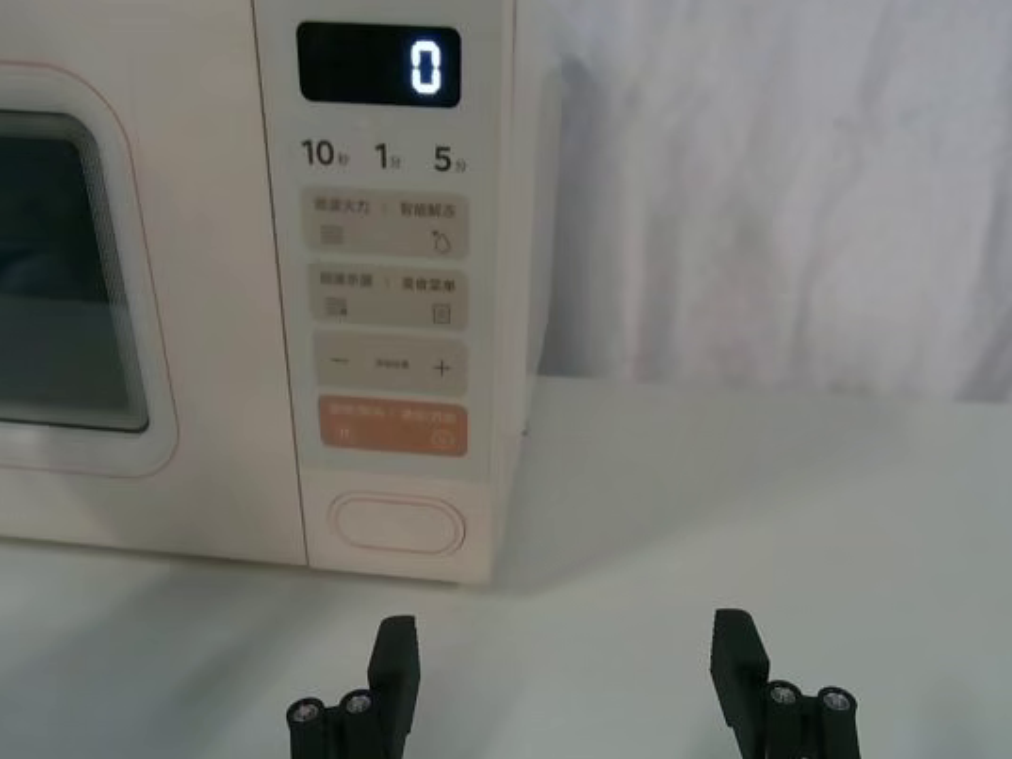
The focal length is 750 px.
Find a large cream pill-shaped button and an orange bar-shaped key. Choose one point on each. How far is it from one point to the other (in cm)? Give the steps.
Large cream pill-shaped button: pixel (394, 524), depth ~ 30.7 cm
Orange bar-shaped key: pixel (394, 430), depth ~ 28.8 cm
Offset in the image plane ~ 4.0 cm
Depth offset = 30.7 - 28.8 = 1.9 cm
Distance = sqrt(offset in the image plane**2 + depth offset**2) = sqrt(4.0**2 + 1.9**2) = 4.4 cm
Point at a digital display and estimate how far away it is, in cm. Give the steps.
Pixel: (375, 63)
Opposite edges: (299, 61), (461, 67)
Apparent size = sqrt((461 - 299)**2 + (67 - 61)**2) = 162 px
True size ~ 5.2 cm
Depth = focal length * true size / apparent size = 750 * 5.2 / 162 = 24.1 cm
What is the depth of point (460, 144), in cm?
24.2
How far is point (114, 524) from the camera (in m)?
0.323
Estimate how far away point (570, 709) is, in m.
0.278
